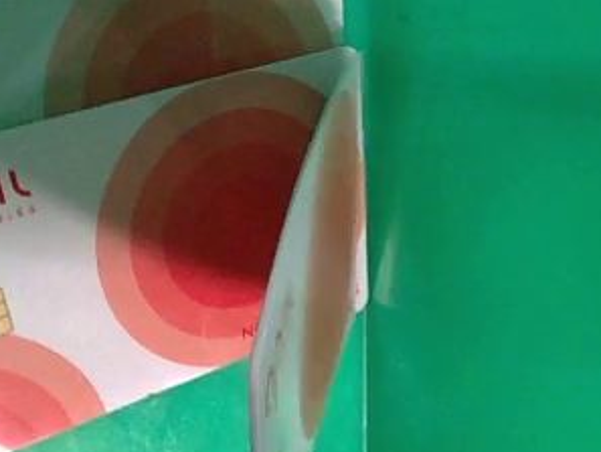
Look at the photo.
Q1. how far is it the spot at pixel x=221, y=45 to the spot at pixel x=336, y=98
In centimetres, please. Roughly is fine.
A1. Roughly 2 cm

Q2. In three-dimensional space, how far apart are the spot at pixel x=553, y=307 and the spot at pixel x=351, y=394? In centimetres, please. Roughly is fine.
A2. Roughly 6 cm

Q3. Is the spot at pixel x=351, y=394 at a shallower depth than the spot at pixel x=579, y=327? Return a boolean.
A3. False

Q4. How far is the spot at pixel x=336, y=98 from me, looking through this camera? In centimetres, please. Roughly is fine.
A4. Roughly 14 cm

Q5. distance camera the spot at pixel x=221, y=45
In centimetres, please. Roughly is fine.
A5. Roughly 13 cm

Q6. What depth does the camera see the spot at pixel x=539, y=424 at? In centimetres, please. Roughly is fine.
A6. Roughly 13 cm

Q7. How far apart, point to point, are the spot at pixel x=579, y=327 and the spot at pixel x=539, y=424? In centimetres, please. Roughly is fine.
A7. Roughly 2 cm

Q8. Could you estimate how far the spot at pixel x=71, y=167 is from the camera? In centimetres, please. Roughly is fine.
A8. Roughly 12 cm

